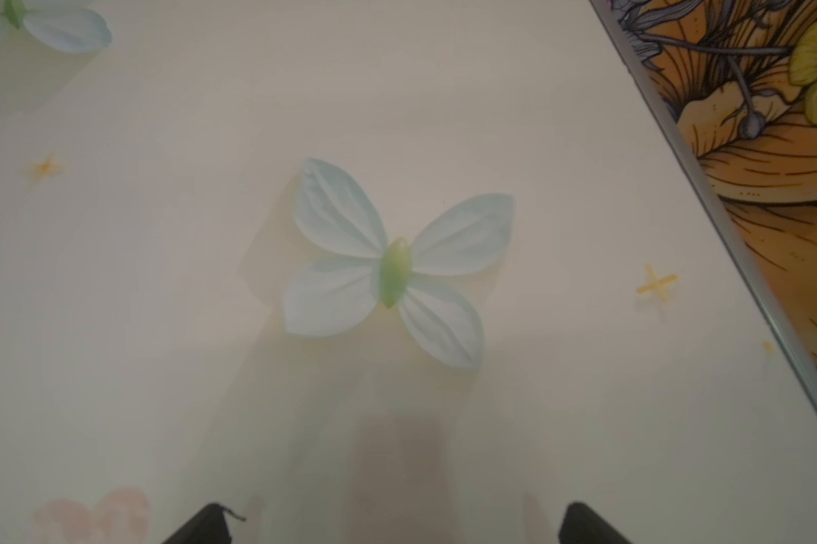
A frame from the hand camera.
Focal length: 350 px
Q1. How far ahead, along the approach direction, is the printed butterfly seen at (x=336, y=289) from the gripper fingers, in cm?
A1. 7.6

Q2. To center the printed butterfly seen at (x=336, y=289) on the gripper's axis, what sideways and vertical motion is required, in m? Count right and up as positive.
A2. (-0.027, 0.030)

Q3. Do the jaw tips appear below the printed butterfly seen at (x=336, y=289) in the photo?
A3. yes

